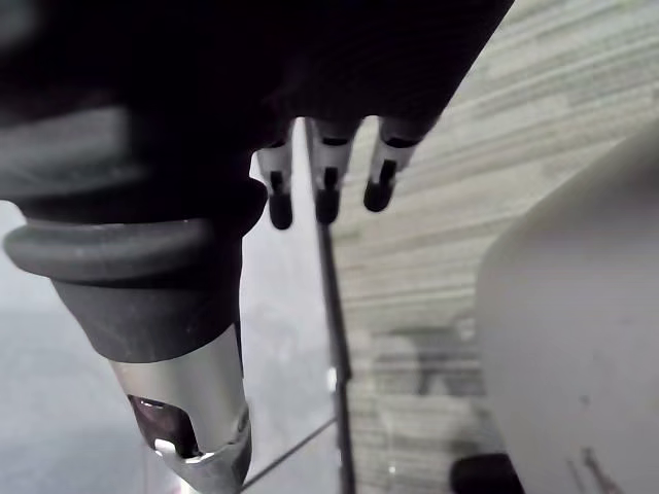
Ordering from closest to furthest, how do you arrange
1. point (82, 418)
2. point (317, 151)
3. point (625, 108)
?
1. point (317, 151)
2. point (82, 418)
3. point (625, 108)

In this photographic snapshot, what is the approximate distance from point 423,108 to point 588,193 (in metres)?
0.130

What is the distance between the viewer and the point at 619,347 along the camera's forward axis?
115 mm

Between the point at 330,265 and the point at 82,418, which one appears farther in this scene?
the point at 330,265

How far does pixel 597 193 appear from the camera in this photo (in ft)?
0.478

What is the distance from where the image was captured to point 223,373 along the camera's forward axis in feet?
0.243

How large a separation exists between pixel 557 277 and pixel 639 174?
56 mm

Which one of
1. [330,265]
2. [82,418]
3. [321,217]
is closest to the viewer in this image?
[321,217]

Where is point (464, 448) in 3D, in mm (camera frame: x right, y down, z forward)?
(232, 307, 499)

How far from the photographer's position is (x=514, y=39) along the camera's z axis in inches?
20.06

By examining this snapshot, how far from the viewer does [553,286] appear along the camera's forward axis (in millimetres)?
140

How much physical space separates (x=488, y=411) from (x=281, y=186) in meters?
0.527

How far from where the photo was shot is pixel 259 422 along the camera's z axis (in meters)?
0.406

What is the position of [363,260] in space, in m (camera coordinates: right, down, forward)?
(0.085, 0.006, 0.612)

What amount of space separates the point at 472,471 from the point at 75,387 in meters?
0.551

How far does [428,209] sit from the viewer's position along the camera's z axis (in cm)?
55.7

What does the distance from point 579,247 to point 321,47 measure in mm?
146

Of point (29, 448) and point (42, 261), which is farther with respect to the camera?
point (29, 448)

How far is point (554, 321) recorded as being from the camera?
0.445ft

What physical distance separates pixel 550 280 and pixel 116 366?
0.552ft

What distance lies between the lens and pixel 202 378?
70mm

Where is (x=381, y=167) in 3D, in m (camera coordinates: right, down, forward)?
(0.024, -0.036, 0.125)

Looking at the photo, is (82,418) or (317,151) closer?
(317,151)
